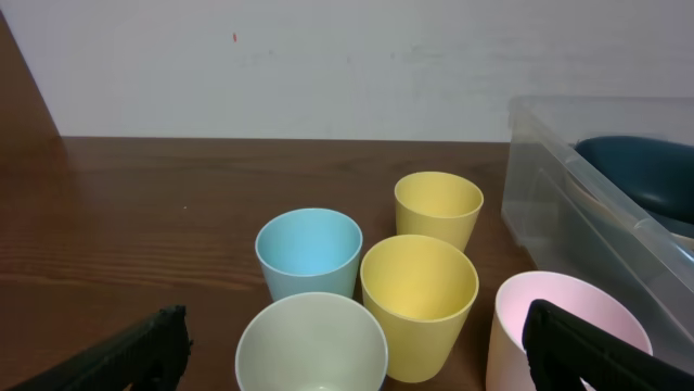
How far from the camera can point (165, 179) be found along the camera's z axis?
0.494 meters

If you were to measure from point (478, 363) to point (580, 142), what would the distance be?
0.884 ft

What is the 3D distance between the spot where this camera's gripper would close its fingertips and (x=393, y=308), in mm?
203

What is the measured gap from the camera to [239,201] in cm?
44.9

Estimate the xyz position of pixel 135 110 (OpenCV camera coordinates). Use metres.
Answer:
(-0.364, -0.146, 0.592)

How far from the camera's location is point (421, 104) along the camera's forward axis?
1.870ft

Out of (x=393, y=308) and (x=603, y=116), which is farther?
(x=603, y=116)

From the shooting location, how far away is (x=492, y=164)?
21.07 inches

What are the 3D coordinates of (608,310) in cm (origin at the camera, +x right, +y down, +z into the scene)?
(15.3, 6.7, 20.6)

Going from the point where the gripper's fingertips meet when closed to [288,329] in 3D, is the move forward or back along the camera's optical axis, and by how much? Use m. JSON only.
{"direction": "forward", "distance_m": 0.112}

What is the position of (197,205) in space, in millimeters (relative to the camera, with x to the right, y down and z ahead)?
(-190, 12, 439)

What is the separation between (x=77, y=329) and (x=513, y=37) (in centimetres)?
61.8

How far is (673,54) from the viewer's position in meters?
0.514

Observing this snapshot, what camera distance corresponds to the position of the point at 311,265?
30.5 cm

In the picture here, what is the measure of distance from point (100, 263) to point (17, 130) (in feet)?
1.249

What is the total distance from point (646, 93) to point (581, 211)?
0.450 meters

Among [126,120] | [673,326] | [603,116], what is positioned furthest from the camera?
[126,120]

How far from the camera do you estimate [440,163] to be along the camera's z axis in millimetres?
538

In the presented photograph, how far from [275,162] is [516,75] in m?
0.394

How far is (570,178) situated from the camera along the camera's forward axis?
0.260m

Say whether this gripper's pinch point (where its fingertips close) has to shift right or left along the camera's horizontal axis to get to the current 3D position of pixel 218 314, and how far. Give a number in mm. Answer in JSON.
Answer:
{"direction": "left", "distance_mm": 111}

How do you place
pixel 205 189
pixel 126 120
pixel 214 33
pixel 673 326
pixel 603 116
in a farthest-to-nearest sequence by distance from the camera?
pixel 126 120 > pixel 214 33 > pixel 205 189 > pixel 603 116 > pixel 673 326

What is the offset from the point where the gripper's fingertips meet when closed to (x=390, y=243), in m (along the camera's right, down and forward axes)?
(0.031, 0.000, 0.159)

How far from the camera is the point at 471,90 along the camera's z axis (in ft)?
1.818

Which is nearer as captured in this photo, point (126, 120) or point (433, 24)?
point (433, 24)

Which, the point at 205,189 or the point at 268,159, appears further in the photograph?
the point at 268,159

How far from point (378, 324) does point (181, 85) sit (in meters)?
0.535
